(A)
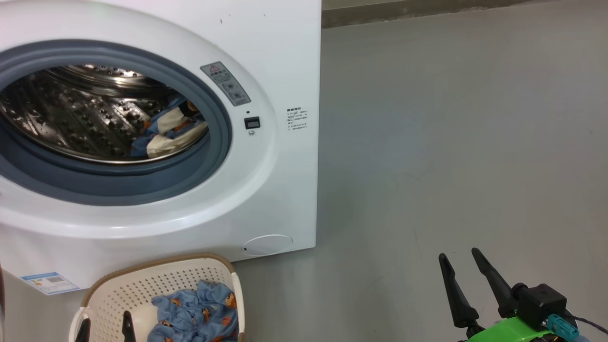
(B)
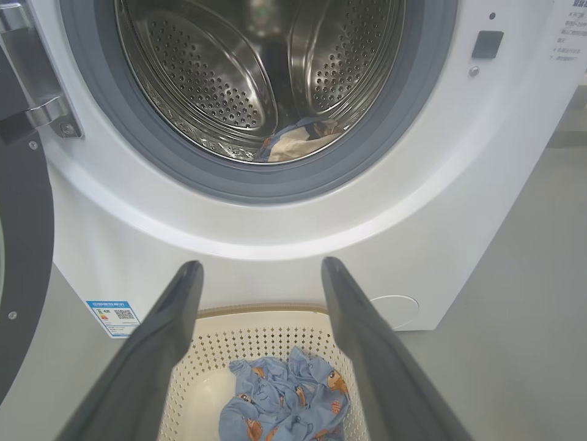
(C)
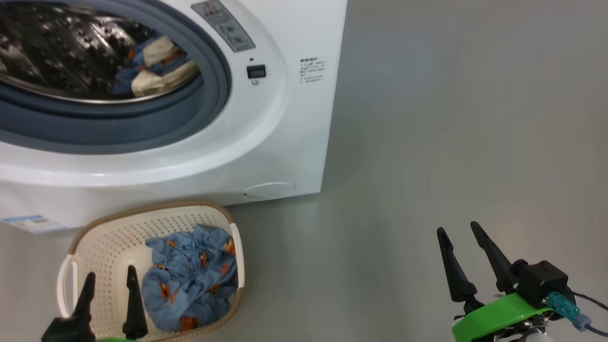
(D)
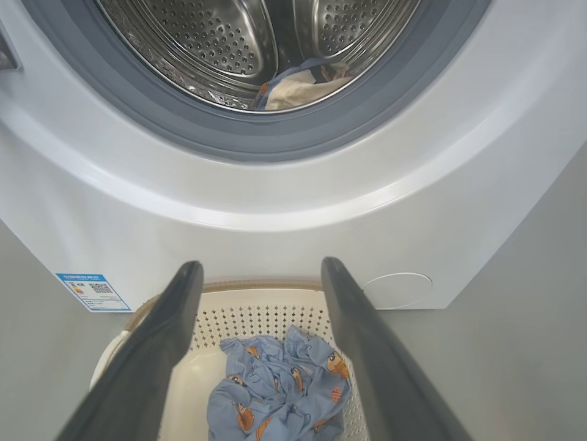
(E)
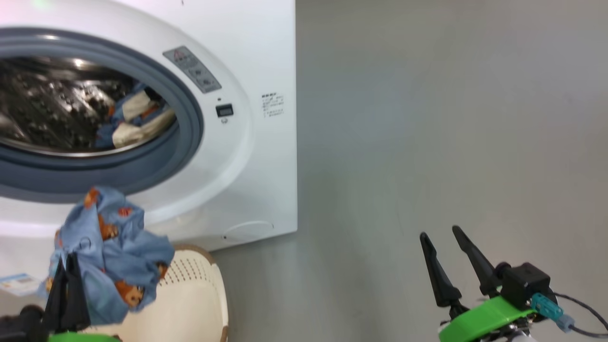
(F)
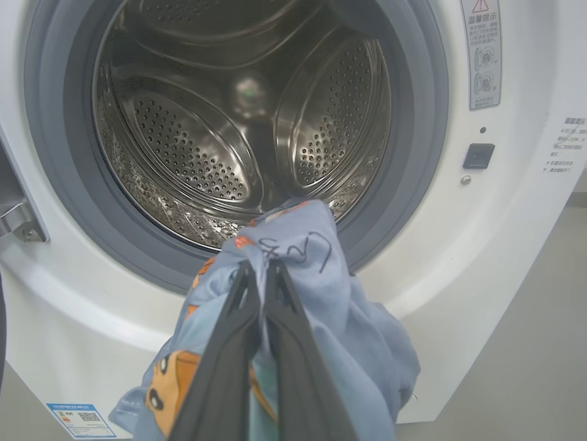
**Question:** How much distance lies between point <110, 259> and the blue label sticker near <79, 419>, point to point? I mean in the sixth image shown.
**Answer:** 28.7 centimeters

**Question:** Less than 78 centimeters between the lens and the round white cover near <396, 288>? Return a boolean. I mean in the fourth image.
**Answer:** true

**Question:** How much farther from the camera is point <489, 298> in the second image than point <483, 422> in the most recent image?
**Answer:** 10.1 centimeters

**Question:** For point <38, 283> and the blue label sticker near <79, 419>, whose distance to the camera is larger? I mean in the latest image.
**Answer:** the blue label sticker near <79, 419>

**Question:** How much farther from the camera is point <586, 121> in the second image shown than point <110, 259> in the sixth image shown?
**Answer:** 92.7 centimeters

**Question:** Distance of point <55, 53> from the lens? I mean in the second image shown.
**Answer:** 23.6 centimeters

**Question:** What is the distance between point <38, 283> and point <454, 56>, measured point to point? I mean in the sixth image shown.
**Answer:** 41.4 centimeters

